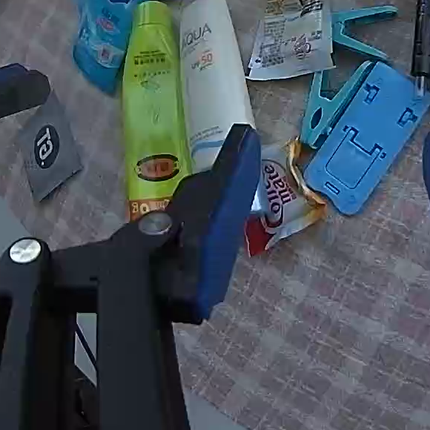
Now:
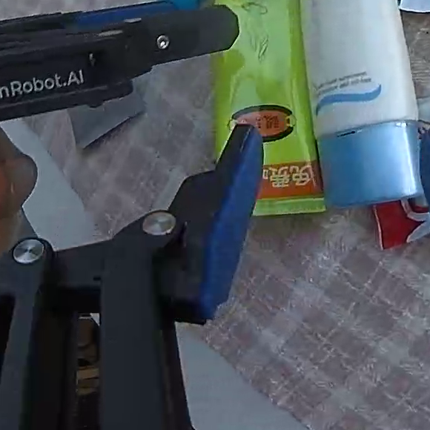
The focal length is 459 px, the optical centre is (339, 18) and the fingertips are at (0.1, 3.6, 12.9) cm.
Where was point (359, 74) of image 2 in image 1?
[214, 128]
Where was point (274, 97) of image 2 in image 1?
[165, 148]
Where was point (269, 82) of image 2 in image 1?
[161, 138]
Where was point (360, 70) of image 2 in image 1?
[215, 125]
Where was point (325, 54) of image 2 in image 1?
[193, 116]
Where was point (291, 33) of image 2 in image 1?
[177, 102]
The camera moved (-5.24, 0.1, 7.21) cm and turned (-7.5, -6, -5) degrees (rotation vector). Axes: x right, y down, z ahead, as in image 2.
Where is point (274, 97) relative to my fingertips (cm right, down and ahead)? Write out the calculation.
Same point in image 1: (165, 148)
Lens distortion: too large to triangulate
Depth ≈ 19.0 cm
Right of the camera = (x - centre x) × depth / focal length = (274 - 339) × 19.0 / 459 = -2.7 cm
Down from the camera = (y - centre y) × depth / focal length = (97 - 18) × 19.0 / 459 = 3.3 cm
From the fingertips = (right, down, depth) - fingertips = (-2.7, 3.3, 19.0) - (0.1, 3.6, 12.9) = (-2.8, -0.3, 6.1) cm
Between the fingers? no
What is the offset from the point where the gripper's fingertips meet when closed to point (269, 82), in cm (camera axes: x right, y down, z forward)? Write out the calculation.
Same point in image 1: (161, 138)
Lens distortion: too large to triangulate
Depth ≈ 19.3 cm
Right of the camera = (x - centre x) × depth / focal length = (269 - 339) × 19.3 / 459 = -2.9 cm
Down from the camera = (y - centre y) × depth / focal length = (82 - 18) × 19.3 / 459 = 2.7 cm
From the fingertips = (right, down, depth) - fingertips = (-2.9, 2.7, 19.3) - (0.1, 3.6, 12.9) = (-3.0, -0.9, 6.4) cm
Between the fingers? no
